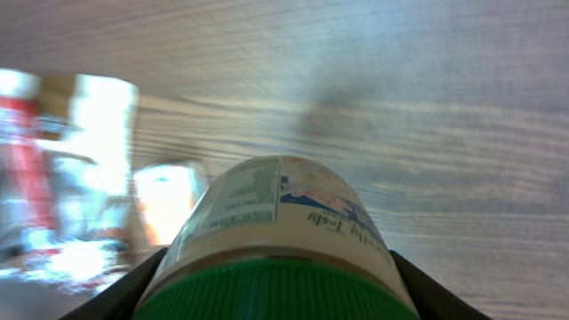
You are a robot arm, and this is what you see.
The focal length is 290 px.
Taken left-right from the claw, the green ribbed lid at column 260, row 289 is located 4 mm to the left.
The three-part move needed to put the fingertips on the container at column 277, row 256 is 1 mm to the left, 26 mm up and 24 mm back.
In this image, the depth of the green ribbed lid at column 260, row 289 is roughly 57 mm.
